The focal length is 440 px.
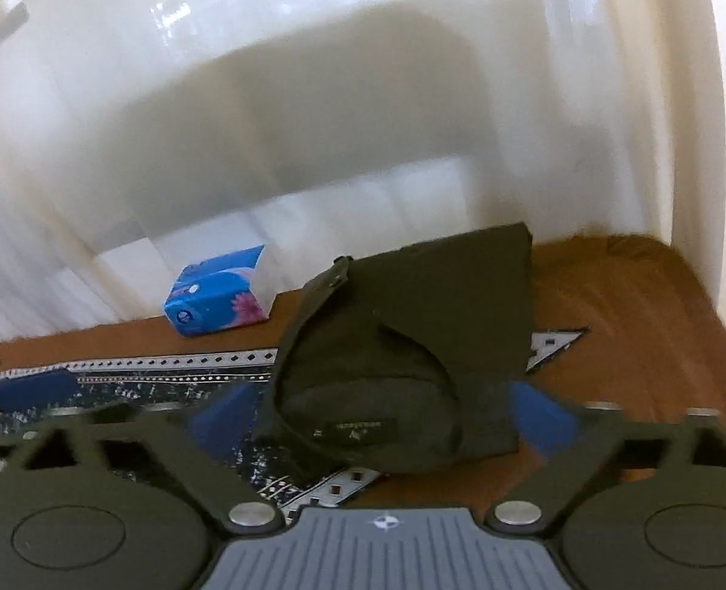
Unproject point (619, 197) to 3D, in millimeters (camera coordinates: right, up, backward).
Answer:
(317, 120, -492)

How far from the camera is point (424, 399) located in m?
0.340

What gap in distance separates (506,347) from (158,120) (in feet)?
1.498

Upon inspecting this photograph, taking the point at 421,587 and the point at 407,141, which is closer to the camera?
the point at 421,587

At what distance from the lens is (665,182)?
0.451 metres

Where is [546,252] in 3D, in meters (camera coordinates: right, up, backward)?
(0.221, 0.051, -0.519)

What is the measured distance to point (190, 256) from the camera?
61.1 centimetres

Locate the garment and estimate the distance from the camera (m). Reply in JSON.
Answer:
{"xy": [410, 358], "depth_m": 0.375}

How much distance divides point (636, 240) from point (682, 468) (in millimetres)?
507

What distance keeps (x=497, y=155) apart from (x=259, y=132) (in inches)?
10.84

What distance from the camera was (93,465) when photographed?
68 mm

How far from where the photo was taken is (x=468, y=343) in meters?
0.365

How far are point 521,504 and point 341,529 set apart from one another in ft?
0.088

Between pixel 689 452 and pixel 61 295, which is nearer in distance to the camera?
pixel 689 452

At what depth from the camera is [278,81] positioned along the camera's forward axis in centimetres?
45.6

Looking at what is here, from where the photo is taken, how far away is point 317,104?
0.471 metres

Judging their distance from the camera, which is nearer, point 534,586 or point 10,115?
point 534,586

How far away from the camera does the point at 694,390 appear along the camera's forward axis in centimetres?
30.4

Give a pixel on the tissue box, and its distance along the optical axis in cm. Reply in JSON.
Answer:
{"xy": [219, 299], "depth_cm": 57.3}
